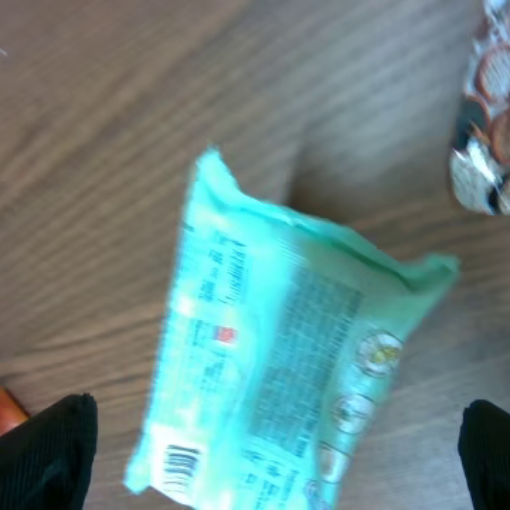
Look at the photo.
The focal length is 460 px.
Measured sideways from the fingers, the position of the teal wipes packet is 0.4 cm to the right.
In this image, the depth of the teal wipes packet is roughly 13.1 cm.
